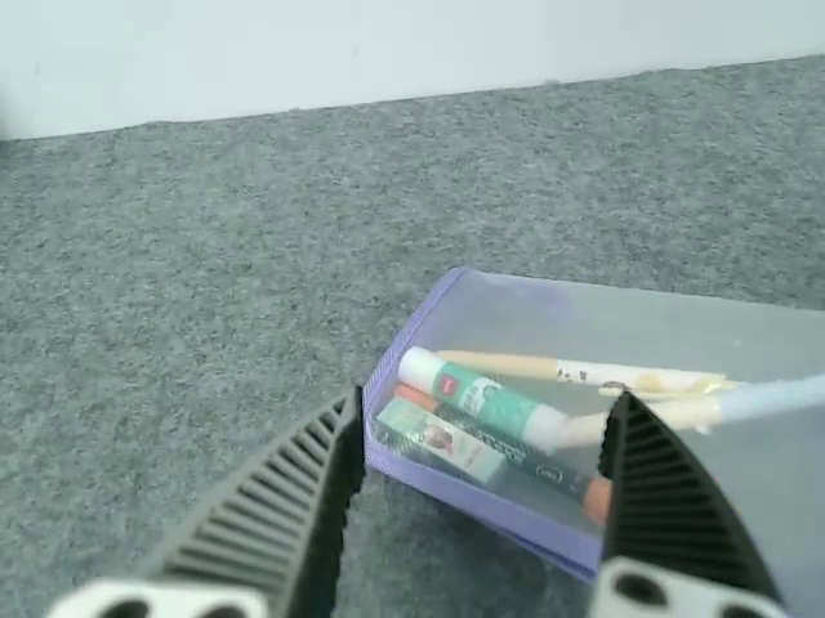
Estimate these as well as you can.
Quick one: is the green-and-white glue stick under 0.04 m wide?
yep
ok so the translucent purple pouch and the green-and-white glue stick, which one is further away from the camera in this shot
In this photo, of the translucent purple pouch and the green-and-white glue stick, the more distant one is the translucent purple pouch.
